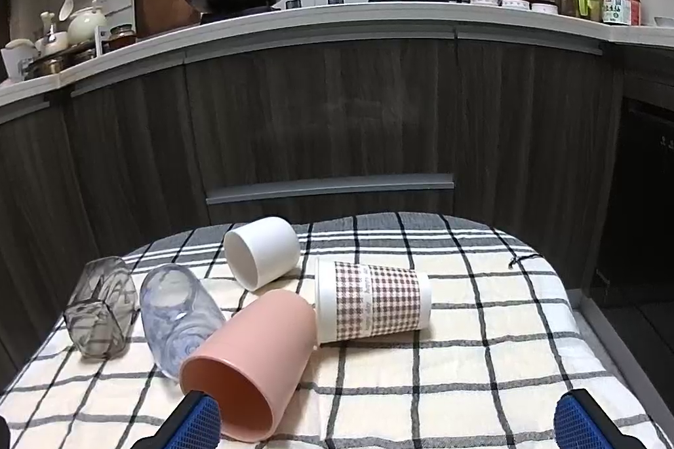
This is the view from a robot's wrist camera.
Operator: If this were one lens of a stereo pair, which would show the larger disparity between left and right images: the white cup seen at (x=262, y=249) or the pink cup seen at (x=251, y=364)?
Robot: the pink cup
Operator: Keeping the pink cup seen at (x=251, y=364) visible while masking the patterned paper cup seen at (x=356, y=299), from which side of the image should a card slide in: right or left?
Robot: right
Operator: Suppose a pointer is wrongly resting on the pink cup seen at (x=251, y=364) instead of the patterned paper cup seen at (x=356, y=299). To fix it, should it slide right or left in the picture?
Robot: right
